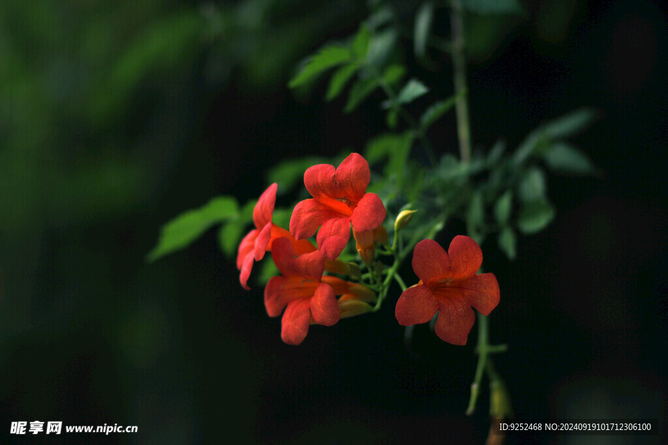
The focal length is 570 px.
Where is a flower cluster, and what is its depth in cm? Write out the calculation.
Pixel: (368, 230)
Endpoints: (250, 230), (497, 303)
Size in pixels = √((497 - 250)² + (303 - 230)²) = 258 px
Real size ≈ 15.1 cm
Depth = focal length × real size / size in pixels = 570 × 15.1 / 258 = 33.4 cm
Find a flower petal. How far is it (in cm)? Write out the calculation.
Pixel: (310, 217)
Endpoints: (289, 229), (346, 206)
Size in pixels = √((346 - 289)² + (229 - 206)²) = 61 px
Real size ≈ 3.6 cm
Depth = focal length × real size / size in pixels = 570 × 3.6 / 61 = 33.6 cm
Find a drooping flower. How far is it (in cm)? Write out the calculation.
Pixel: (448, 288)
Endpoints: (436, 334), (467, 237)
Size in pixels = √((467 - 436)² + (334 - 237)²) = 102 px
Real size ≈ 5.8 cm
Depth = focal length × real size / size in pixels = 570 × 5.8 / 102 = 32.4 cm
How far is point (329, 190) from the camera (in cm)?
35.0
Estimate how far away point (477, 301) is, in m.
0.331
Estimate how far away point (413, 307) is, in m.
0.316
